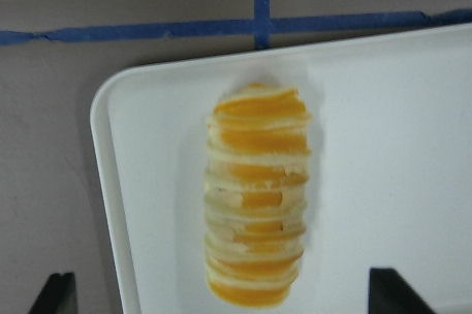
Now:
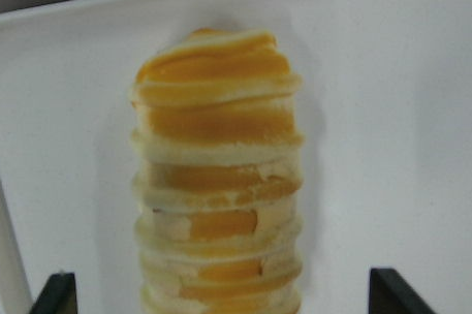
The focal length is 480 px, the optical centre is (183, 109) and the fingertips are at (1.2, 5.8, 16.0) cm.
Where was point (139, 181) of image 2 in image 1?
[211, 171]
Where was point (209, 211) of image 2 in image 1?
[254, 191]
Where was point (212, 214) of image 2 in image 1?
[256, 193]
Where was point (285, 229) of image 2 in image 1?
[298, 205]
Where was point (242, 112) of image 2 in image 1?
[277, 135]
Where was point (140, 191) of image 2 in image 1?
[211, 177]
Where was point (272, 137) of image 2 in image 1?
[293, 150]
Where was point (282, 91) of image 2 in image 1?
[301, 123]
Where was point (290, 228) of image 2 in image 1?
[301, 204]
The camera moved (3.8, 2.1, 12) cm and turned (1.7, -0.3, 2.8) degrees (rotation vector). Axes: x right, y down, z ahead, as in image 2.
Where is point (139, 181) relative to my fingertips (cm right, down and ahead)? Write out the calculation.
In image 1: (211, 171)
Lens distortion: small
Corrected for the turn = (211, 171) rotated by (-1.7, 0.3, -2.8) degrees = (217, 184)
Parallax in x = 217 − 139 = 78 px
Pixels from centre = 217 − 183 = 34 px
Depth = (focal length × move right − pixels from centre × move ahead) / parallax = (480 × 3.8 − 34 × 12) / 78 = (1824 − 408) / 78 = 1416 / 78 = 18.2 cm
Right of the camera = (x − centre x) × depth / focal length = (139 − 183) × 18.2 / 480 = -1.7 cm
Down from the camera = (y − centre y) × depth / focal length = (181 − 109) × 18.2 / 480 = 2.7 cm
Offset = (right, down, depth) − fingertips = (-1.7, 2.7, 18.2) − (1.2, 5.8, 16.0) = (-2.9, -3.1, 2.2) cm
Between the fingers? no
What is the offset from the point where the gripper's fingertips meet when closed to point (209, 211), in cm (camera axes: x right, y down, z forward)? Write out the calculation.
In image 1: (254, 191)
Lens distortion: small
Corrected for the turn = (254, 191) rotated by (-1.7, 0.3, -2.8) degrees = (261, 202)
Parallax in x = 261 − 209 = 52 px
Pixels from centre = 261 − 183 = 78 px
Depth = (focal length × move right − pixels from centre × move ahead) / parallax = (480 × 3.8 − 78 × 12) / 52 = (1824 − 936) / 52 = 888 / 52 = 17.1 cm
Right of the camera = (x − centre x) × depth / focal length = (209 − 183) × 17.1 / 480 = 0.9 cm
Down from the camera = (y − centre y) × depth / focal length = (211 − 109) × 17.1 / 480 = 3.6 cm
Offset = (right, down, depth) − fingertips = (0.9, 3.6, 17.1) − (1.2, 5.8, 16.0) = (-0.3, -2.2, 1.1) cm
Between the fingers? no
